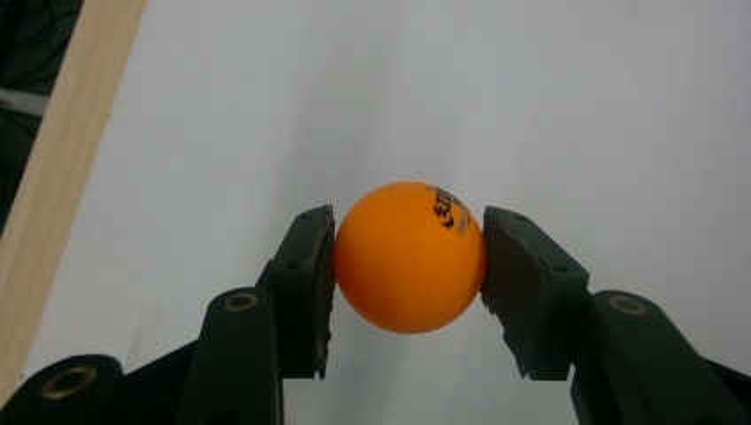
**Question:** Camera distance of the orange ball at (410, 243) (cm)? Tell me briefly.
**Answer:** Relative to the camera, the orange ball at (410, 243) sits at a depth of 8.0 cm.

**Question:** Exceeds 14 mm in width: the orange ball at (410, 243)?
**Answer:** yes

